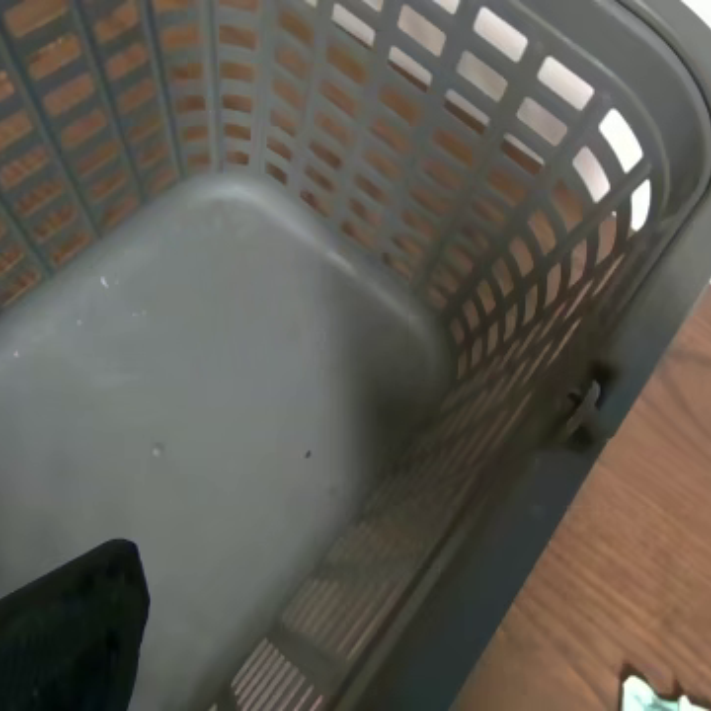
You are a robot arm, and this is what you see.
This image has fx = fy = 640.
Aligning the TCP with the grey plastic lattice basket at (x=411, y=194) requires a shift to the left.
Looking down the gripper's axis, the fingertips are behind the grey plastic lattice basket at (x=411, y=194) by 32.0 centimeters.
